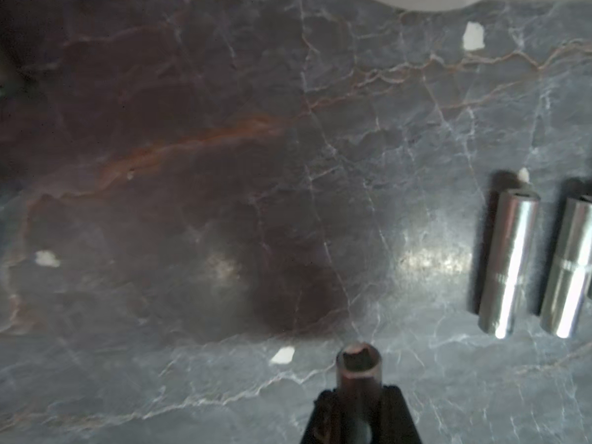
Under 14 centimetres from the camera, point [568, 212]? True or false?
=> True.
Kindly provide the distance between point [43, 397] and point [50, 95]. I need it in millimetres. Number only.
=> 99
